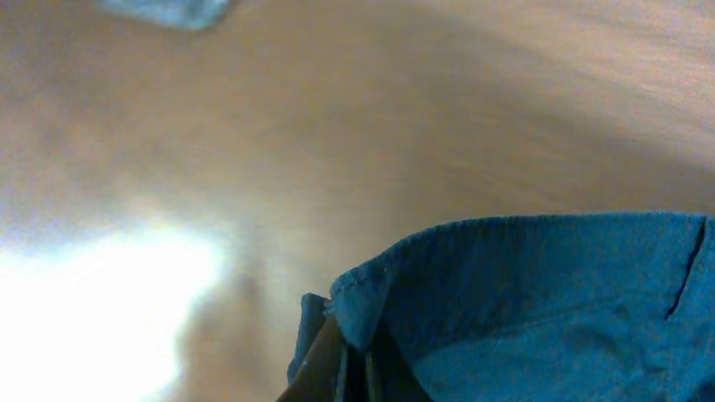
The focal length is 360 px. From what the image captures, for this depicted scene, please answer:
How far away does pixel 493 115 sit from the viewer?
0.260 meters

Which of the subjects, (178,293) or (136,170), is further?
(136,170)

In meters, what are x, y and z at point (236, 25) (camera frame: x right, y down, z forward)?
(-0.120, -0.178, 0.368)

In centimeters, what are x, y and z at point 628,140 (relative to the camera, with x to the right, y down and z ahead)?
(17.4, -3.8, 22.8)

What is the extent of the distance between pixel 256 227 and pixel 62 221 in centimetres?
24.6

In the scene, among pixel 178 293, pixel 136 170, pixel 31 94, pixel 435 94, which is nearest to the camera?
pixel 435 94

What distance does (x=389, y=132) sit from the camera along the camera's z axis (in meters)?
0.284

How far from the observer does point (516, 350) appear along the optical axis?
0.226 metres

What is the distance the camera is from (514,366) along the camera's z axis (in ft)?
0.732

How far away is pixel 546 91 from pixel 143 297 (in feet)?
1.221

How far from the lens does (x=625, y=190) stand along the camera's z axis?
0.223 meters

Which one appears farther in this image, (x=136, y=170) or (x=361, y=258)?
(x=136, y=170)

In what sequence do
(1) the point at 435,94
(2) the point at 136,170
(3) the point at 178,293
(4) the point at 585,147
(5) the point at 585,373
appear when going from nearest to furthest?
1. (5) the point at 585,373
2. (4) the point at 585,147
3. (1) the point at 435,94
4. (3) the point at 178,293
5. (2) the point at 136,170

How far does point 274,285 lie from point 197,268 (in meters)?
0.079

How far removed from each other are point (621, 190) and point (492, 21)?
0.154 metres

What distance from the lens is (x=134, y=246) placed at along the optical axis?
34.3 cm

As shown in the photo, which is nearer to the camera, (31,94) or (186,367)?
(186,367)

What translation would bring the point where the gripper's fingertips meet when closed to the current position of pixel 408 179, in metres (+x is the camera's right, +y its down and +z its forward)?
(0.040, -0.050, 0.175)

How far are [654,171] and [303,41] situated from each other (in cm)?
28.8

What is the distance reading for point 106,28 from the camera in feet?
1.443

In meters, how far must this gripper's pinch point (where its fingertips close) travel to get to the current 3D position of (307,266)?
0.189

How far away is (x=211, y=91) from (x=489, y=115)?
262 mm

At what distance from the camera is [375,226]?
0.270 meters

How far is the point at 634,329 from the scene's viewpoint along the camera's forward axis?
0.207 meters

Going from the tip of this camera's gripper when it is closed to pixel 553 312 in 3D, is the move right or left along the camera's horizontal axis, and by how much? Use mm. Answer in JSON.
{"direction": "right", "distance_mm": 127}

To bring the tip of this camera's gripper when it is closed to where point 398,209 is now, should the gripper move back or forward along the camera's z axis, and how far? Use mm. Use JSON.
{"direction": "forward", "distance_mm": 173}

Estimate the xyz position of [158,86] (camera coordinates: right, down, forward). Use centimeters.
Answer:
(-21.0, -12.1, 38.5)
